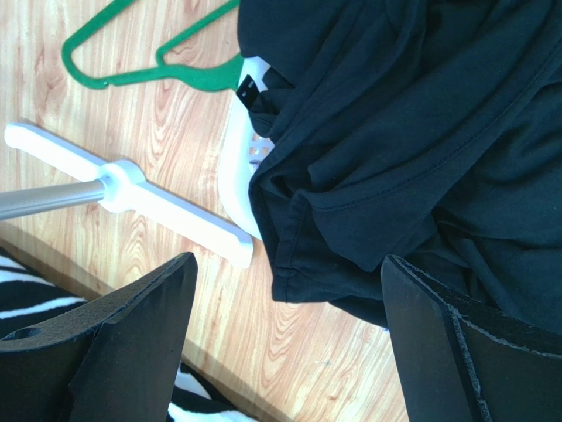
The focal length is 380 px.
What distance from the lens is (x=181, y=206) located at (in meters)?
0.420

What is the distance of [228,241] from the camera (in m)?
0.396

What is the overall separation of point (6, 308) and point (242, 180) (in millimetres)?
383

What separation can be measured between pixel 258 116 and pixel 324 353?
0.280 m

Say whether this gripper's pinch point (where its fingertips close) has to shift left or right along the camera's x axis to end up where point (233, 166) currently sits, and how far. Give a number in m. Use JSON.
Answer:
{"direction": "left", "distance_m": 0.037}

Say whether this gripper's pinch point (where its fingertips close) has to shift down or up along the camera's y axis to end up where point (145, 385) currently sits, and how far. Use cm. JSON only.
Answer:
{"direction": "down", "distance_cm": 2.4}

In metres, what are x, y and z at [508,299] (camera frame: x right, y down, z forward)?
(0.117, 0.045, 0.190)

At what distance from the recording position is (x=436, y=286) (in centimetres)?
10.6

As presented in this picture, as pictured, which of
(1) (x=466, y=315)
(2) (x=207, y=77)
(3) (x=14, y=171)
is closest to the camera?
(1) (x=466, y=315)

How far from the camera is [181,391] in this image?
435 mm

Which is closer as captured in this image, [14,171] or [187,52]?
[187,52]

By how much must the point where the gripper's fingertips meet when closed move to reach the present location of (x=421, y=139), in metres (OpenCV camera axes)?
(0.062, -0.053, 0.025)

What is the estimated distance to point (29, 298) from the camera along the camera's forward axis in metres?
0.478

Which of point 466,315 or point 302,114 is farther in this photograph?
point 302,114

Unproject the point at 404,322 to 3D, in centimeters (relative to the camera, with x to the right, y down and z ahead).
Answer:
(3.8, 3.4, 11.6)

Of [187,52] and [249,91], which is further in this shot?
[187,52]

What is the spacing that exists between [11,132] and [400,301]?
0.549 metres

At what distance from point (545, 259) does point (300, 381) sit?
321mm

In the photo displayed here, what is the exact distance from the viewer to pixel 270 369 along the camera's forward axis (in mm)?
443

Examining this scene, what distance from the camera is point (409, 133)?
0.173 m

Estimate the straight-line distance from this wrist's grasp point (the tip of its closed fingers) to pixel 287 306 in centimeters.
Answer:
27.5

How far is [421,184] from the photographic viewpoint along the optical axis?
17.7 centimetres

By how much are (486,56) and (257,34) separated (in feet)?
0.398

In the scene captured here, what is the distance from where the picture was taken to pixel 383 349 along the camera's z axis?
0.376 metres

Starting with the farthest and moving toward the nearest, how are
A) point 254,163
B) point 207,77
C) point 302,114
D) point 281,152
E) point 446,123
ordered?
point 207,77, point 254,163, point 281,152, point 302,114, point 446,123

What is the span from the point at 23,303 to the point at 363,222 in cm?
46.6

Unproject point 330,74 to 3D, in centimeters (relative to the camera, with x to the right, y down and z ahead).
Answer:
(2.4, -6.7, 18.6)
